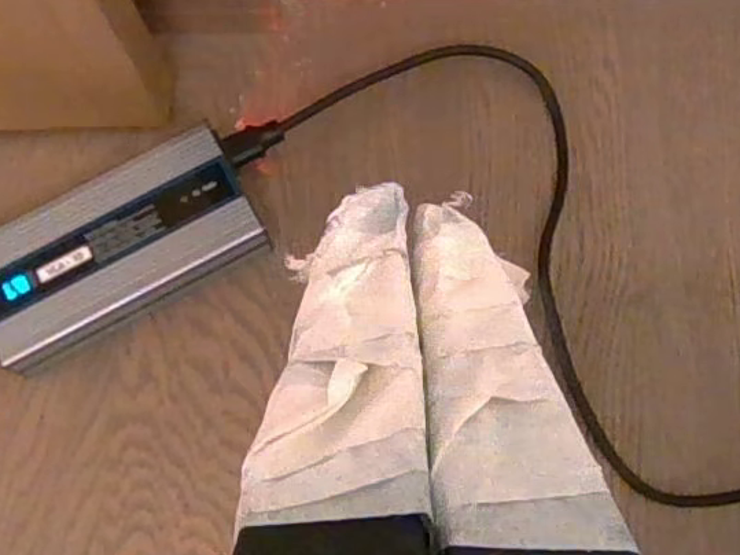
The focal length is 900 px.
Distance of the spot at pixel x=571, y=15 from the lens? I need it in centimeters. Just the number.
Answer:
77.2
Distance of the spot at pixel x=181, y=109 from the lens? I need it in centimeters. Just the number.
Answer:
76.1
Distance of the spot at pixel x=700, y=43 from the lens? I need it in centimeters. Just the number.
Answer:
76.4
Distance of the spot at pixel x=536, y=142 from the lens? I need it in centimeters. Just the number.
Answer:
74.4
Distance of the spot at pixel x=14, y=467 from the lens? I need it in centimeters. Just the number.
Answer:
68.7
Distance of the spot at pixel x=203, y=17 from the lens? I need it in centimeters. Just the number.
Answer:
76.3
